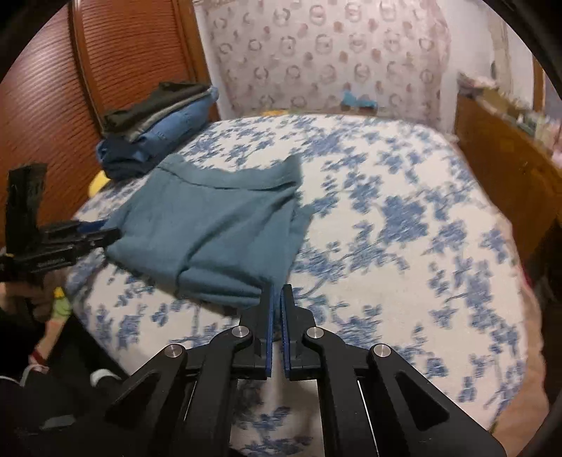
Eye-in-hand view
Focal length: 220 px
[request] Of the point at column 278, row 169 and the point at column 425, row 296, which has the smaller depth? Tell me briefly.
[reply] The point at column 425, row 296 is in front.
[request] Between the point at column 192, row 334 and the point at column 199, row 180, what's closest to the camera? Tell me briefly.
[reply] The nearer one is the point at column 192, row 334.
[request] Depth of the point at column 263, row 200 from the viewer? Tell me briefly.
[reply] Close to 19.1cm.
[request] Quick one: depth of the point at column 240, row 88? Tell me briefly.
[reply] Maybe 189.3cm.
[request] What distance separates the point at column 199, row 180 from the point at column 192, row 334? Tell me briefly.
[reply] My estimate is 17.0cm.
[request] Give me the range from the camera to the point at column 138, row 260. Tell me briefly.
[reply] Somewhere near 16.7cm.
